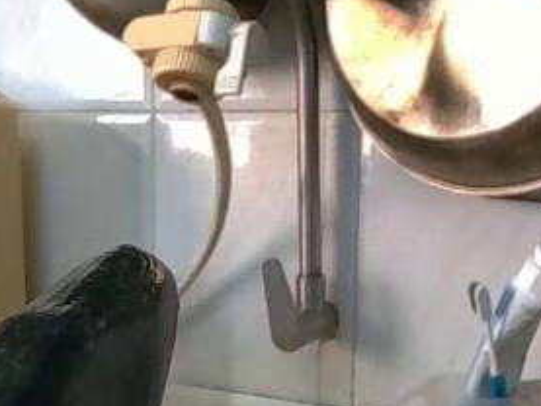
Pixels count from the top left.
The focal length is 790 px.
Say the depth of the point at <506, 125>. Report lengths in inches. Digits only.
18.7

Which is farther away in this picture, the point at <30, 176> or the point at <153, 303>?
point at <30, 176>

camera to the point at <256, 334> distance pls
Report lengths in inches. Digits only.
25.7

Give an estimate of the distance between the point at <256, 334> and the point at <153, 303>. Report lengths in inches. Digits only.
22.5

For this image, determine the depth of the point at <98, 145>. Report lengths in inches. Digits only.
28.5

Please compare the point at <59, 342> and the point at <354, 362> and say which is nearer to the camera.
point at <59, 342>

